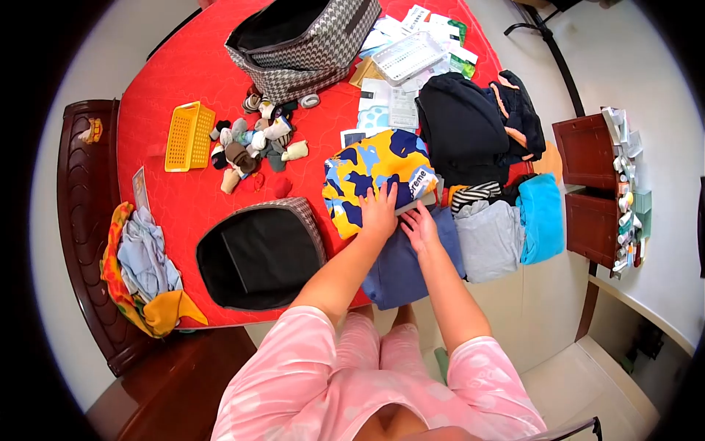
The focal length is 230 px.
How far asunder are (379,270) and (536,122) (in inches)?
26.25

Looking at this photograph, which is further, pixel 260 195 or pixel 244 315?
pixel 244 315

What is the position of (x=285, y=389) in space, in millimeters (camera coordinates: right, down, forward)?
(-98, 180, 190)

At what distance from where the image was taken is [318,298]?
0.36 meters

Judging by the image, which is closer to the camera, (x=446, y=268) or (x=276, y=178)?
(x=446, y=268)

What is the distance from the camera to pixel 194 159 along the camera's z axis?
24.00 inches

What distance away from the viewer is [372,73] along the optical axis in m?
0.63

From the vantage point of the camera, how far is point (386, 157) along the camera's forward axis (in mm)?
599

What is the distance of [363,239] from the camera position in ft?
1.51

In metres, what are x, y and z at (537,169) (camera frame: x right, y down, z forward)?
(0.727, -0.259, 0.775)

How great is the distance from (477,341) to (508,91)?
2.233ft

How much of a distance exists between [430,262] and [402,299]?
7.72 inches

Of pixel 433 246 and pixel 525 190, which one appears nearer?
pixel 433 246

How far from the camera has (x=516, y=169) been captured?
68.9cm

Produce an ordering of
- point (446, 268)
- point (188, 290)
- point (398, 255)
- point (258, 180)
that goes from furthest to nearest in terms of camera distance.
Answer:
1. point (188, 290)
2. point (258, 180)
3. point (398, 255)
4. point (446, 268)

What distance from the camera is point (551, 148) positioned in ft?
2.64

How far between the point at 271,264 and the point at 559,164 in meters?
1.38

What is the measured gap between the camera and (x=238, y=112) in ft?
2.19

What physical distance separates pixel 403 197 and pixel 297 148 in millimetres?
380

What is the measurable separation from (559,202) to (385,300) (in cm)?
67.4

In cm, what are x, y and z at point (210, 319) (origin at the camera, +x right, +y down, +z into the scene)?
(-83.1, 46.7, 86.3)

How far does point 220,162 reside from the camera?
0.68 metres

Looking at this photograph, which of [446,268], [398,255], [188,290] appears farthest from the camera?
[188,290]
